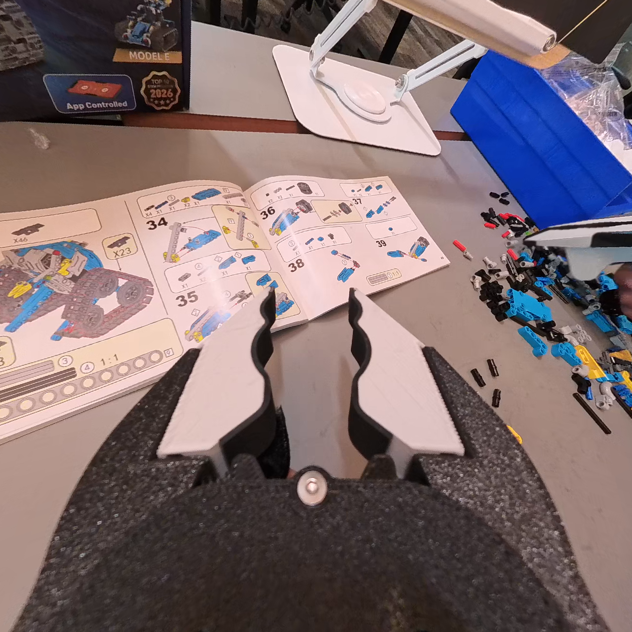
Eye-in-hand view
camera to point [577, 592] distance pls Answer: Approx. 0.043 m
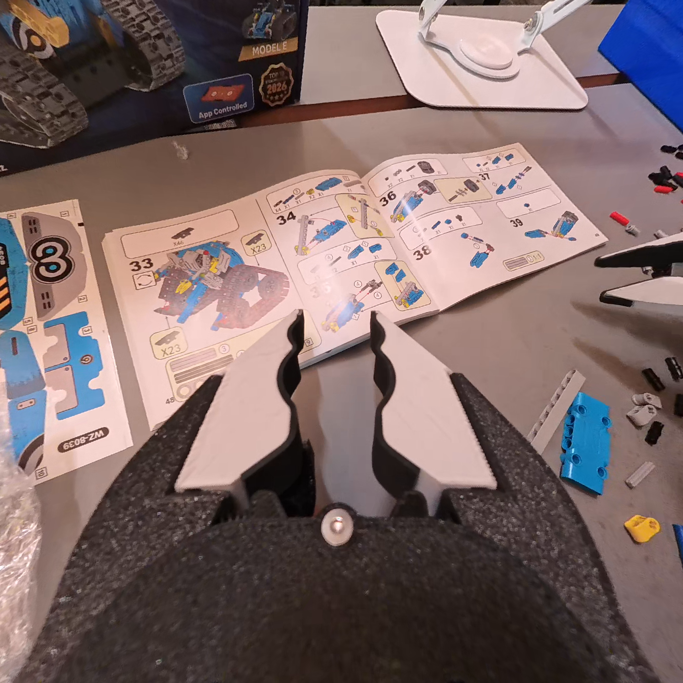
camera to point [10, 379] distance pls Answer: Approx. 0.146 m
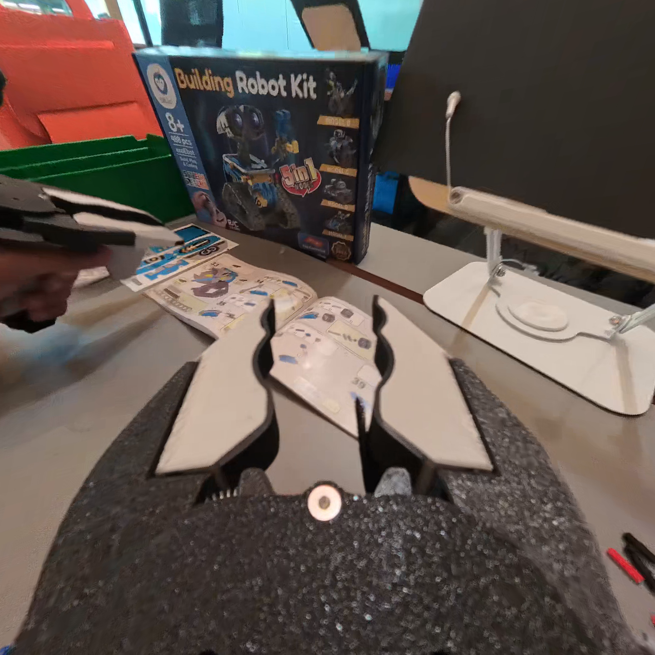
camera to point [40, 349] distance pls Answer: Approx. 0.276 m
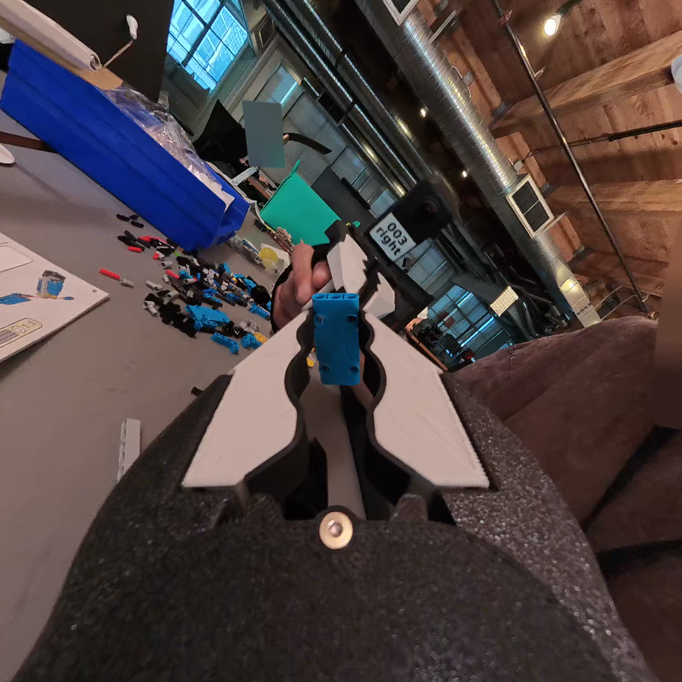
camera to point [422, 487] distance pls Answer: Approx. 0.064 m
